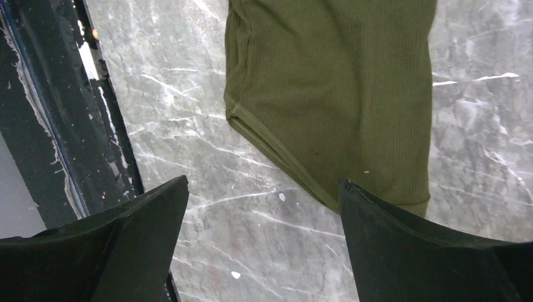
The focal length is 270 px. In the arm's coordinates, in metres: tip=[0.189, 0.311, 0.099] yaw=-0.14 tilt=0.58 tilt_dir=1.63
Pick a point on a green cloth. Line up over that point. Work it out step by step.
Green cloth: at (328, 91)
Spot straight below the gripper: (277, 144)
Error right in the picture ≈ 0.038 m
Error up in the picture ≈ 0.044 m
Picture right, in the arm's axes = (cos(yaw), sin(yaw)) = (cos(-0.14), sin(-0.14)) = (0.990, -0.140)
Picture up, in the arm's axes = (-sin(yaw), cos(yaw)) = (0.140, 0.990)
Move = error right * picture right + error up * picture up = 0.038 * (0.990, -0.140) + 0.044 * (0.140, 0.990) = (0.044, 0.038) m
Target = tip + move = (0.189, 0.311) + (0.044, 0.038) = (0.233, 0.349) m
Length of the move = sqrt(0.044^2 + 0.038^2) = 0.058 m
Lined up before the move (within 0.02 m)? 0.058 >= 0.02, so no
